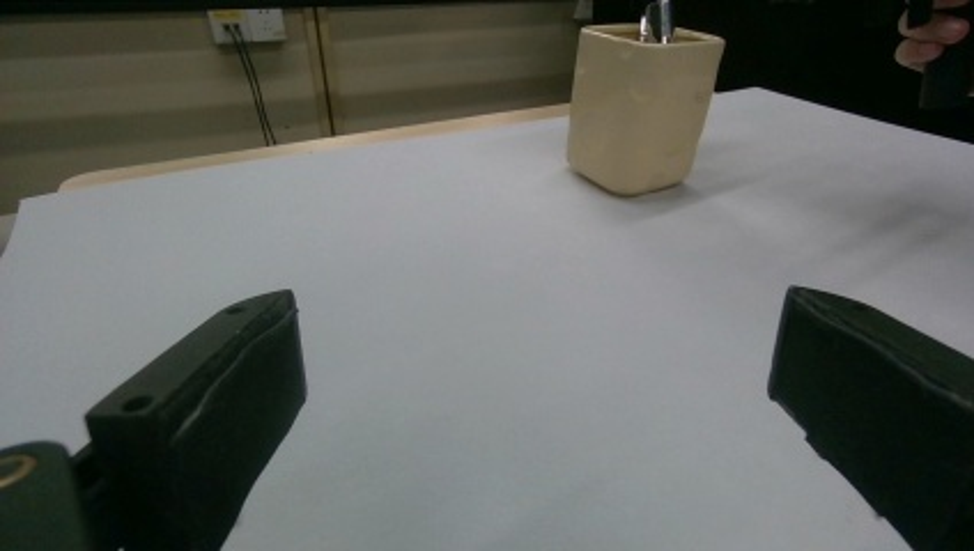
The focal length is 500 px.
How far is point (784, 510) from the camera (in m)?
0.175
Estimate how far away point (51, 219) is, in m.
0.325
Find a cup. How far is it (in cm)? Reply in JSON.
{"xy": [644, 81], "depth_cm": 32.3}
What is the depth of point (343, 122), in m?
1.526
